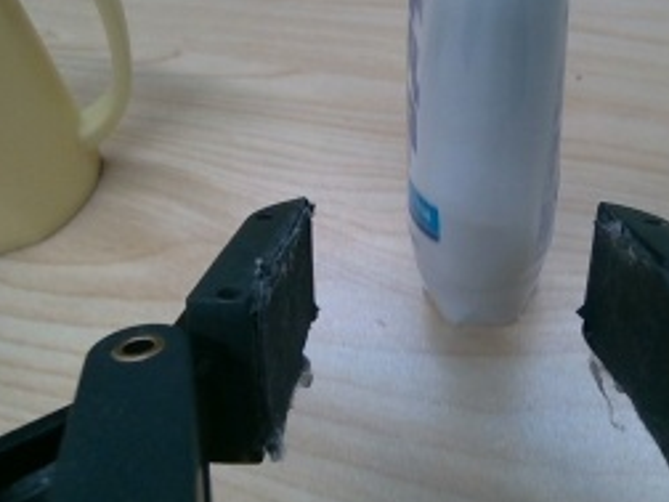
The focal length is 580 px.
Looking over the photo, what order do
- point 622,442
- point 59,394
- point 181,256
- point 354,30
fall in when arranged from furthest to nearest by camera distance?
point 354,30, point 181,256, point 59,394, point 622,442

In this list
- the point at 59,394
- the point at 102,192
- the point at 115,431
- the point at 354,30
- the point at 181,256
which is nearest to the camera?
the point at 115,431

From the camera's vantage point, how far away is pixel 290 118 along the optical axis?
239 mm

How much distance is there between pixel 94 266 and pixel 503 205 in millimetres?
153

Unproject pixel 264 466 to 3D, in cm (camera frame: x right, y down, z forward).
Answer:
(-1.8, 5.8, 16.1)

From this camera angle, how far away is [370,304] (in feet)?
0.598

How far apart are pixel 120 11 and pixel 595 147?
16.9cm

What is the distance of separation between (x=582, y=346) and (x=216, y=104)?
178 mm

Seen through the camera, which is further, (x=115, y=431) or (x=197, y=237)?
(x=197, y=237)

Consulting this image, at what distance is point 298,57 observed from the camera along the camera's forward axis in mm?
263

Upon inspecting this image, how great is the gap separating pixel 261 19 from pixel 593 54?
159 mm

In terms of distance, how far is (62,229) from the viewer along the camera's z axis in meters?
0.227

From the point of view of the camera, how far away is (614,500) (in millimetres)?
137

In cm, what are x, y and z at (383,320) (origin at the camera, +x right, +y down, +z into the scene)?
(1.6, 2.1, 17.8)

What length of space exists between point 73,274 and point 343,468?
0.120 m

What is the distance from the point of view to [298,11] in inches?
11.22

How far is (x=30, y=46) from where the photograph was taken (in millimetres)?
195

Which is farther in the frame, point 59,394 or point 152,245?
point 152,245

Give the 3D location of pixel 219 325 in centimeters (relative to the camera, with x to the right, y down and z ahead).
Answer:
(-1.4, 0.9, 7.5)

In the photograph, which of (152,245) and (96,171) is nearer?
(152,245)

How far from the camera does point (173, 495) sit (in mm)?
52

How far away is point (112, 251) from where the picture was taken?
216 millimetres
